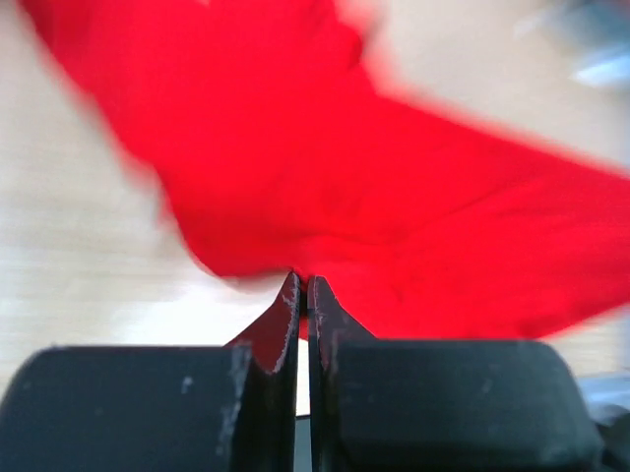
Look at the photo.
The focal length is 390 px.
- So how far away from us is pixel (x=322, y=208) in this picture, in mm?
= 363
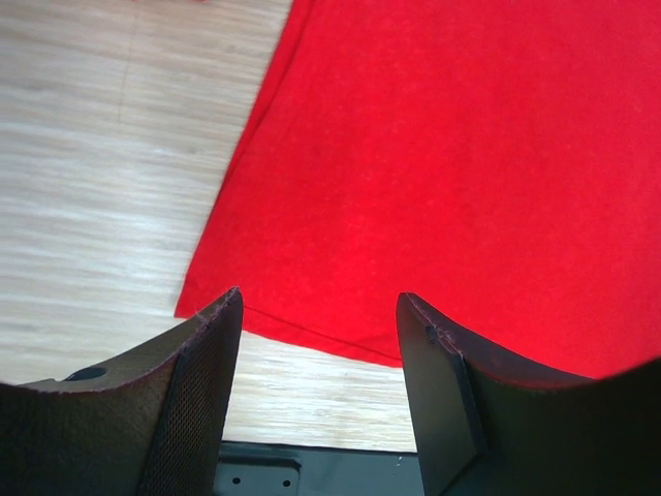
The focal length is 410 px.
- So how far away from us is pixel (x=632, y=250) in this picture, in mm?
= 330
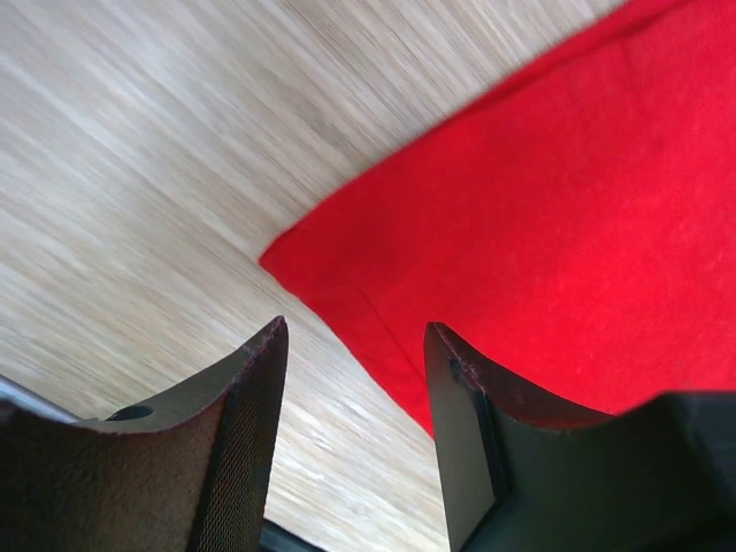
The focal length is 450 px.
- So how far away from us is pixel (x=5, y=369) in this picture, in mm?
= 171
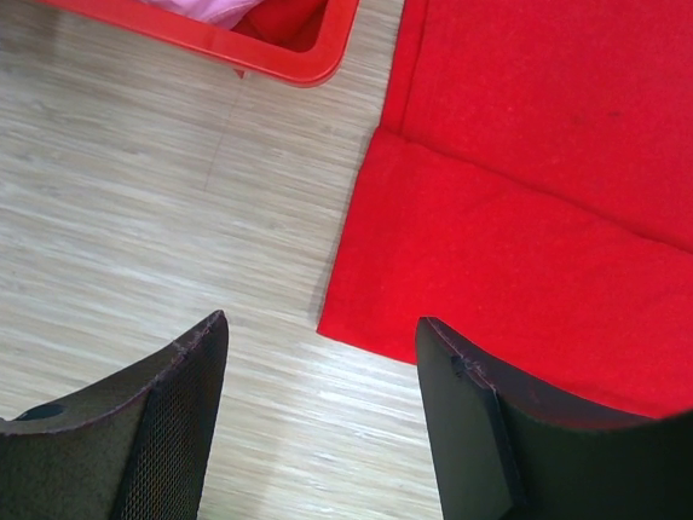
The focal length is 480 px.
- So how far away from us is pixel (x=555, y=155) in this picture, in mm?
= 306
